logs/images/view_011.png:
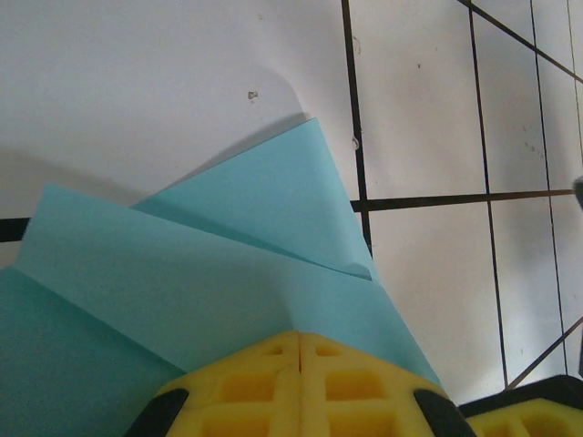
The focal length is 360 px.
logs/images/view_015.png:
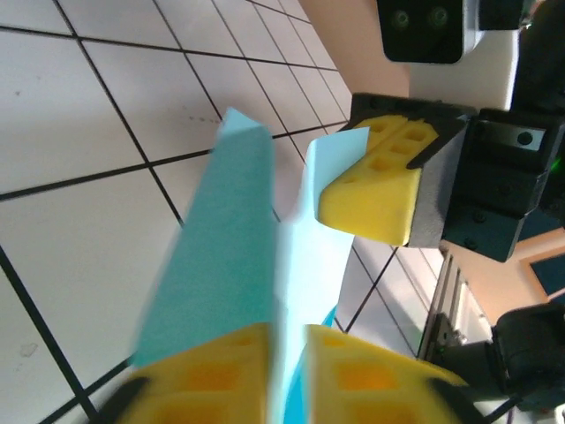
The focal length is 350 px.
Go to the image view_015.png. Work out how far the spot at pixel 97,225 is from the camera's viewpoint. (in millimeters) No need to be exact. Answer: That's 194 mm.
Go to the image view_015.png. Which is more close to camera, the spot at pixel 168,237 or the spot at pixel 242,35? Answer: The spot at pixel 168,237 is nearer the lens.
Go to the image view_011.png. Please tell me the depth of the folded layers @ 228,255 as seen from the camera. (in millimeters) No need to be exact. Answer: Looks like 86 mm.
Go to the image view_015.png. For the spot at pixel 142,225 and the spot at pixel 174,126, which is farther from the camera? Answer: The spot at pixel 174,126 is further.
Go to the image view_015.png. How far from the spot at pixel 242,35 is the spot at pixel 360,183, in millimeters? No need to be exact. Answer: That's roughly 357 mm.
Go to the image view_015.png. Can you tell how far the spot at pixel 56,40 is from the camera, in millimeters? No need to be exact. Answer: About 224 mm.
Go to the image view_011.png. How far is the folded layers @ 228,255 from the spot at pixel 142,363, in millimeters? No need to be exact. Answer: roughly 29 mm
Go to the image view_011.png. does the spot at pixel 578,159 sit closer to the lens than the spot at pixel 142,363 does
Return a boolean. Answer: false
